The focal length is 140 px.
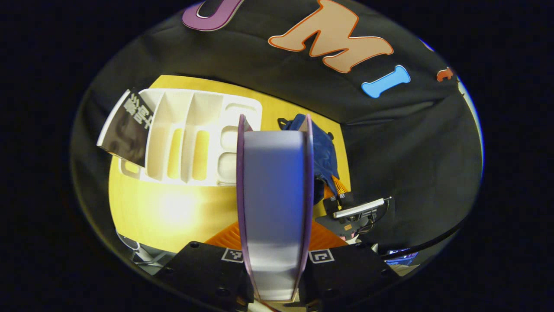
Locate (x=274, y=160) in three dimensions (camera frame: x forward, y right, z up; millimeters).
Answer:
(74, -2, 0)

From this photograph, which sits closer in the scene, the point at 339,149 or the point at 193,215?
the point at 193,215

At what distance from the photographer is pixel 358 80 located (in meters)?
0.36

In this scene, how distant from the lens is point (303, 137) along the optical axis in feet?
0.25

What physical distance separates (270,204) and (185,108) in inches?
15.12

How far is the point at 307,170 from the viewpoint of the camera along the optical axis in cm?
7.4

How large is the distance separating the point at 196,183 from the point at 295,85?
0.54m

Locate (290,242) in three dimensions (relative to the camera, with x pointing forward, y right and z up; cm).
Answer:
(7.0, 0.7, -5.6)

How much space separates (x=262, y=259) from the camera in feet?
0.22

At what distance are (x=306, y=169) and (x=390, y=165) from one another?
922 mm

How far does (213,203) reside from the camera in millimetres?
383

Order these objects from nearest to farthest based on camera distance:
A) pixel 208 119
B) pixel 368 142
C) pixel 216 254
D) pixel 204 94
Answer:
pixel 216 254, pixel 204 94, pixel 208 119, pixel 368 142

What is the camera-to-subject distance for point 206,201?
0.38 metres

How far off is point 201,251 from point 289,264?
6.0 centimetres

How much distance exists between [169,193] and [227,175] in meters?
0.24

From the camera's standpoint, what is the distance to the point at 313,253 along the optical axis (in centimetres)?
6.8

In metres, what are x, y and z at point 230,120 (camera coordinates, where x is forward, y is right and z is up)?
(0.309, -0.117, 0.108)

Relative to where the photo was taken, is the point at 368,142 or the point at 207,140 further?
the point at 368,142

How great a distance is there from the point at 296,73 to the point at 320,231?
0.52 meters

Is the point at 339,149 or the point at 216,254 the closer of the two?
the point at 216,254

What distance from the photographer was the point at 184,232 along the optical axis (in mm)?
307

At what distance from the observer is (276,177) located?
0.07 metres

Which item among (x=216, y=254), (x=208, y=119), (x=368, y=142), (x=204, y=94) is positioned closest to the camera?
(x=216, y=254)
